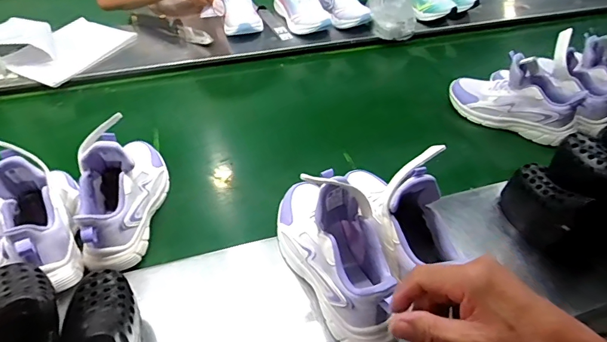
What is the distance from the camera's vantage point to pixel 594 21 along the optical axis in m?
1.080

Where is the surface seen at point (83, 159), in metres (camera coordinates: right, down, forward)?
(-0.311, -0.016, 0.592)

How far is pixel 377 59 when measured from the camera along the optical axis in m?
1.102

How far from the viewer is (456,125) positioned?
844mm

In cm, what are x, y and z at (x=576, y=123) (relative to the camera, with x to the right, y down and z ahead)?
(52.1, -9.1, 80.3)

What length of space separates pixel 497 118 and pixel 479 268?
592mm

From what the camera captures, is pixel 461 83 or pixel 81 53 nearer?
pixel 461 83

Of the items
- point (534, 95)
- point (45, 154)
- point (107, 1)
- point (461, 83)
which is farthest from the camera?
point (107, 1)

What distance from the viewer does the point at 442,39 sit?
1.177 metres

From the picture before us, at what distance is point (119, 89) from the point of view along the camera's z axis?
944 mm

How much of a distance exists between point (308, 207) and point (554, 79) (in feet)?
1.906

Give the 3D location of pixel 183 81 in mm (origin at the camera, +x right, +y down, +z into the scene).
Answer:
(-276, -206, 969)

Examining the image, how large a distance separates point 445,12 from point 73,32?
94.5cm

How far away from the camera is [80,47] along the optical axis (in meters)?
0.978

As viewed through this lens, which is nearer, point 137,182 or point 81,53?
point 137,182

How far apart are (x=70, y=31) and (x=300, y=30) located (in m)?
0.566

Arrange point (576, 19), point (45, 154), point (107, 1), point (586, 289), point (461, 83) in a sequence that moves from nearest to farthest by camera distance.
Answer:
point (586, 289)
point (461, 83)
point (45, 154)
point (576, 19)
point (107, 1)

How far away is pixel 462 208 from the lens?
2.136ft

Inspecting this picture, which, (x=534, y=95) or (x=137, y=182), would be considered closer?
(x=137, y=182)

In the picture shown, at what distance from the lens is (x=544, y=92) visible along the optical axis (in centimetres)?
78.9

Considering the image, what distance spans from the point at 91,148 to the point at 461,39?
99.5 cm

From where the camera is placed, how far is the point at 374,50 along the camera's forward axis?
1.095 m

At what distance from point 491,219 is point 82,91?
87.2cm
